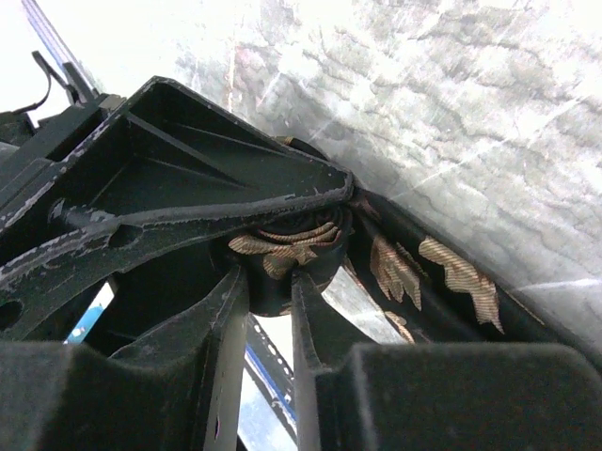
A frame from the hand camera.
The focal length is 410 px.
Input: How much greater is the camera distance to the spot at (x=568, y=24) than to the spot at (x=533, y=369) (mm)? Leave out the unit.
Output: 47
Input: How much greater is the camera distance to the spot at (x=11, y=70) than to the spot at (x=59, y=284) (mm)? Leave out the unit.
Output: 543
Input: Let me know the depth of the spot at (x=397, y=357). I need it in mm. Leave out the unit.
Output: 33
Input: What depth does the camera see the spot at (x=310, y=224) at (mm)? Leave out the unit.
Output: 140
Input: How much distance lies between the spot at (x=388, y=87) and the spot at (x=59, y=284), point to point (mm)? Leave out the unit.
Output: 106
